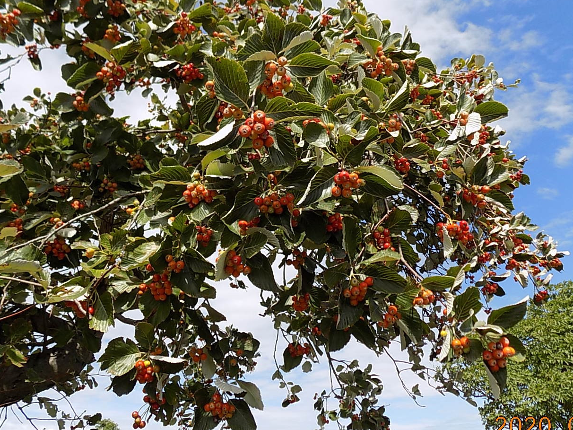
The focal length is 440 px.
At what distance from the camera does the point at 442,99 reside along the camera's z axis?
8.77 feet

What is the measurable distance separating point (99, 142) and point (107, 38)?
23.3 inches

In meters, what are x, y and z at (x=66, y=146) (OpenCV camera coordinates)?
(-1.53, -0.48, 3.08)

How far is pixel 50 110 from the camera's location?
12.1ft

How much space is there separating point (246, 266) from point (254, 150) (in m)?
0.45

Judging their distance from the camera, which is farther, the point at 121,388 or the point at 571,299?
the point at 571,299

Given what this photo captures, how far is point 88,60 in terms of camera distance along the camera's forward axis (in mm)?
2447

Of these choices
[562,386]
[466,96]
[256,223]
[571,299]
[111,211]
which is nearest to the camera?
[256,223]

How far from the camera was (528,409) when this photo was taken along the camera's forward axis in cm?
1038

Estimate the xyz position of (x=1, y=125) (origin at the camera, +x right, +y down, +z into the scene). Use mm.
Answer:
(-733, -232, 1141)

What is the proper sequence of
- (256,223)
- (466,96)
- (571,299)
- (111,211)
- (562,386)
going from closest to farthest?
(256,223) → (466,96) → (111,211) → (562,386) → (571,299)

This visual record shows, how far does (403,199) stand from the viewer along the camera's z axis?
2.47m

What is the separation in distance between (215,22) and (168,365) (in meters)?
2.09

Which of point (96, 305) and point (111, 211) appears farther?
point (111, 211)

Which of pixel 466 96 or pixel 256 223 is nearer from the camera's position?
pixel 256 223

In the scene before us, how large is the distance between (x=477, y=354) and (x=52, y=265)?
2584mm

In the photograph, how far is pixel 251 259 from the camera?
167cm

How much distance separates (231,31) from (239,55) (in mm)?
1035

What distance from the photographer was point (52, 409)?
331cm

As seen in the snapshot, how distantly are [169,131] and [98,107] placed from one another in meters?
0.57

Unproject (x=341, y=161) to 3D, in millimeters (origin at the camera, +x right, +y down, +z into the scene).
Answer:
(185, -183, 1462)

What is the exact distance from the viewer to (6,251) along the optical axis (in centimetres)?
162

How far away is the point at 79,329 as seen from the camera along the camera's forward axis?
264 centimetres
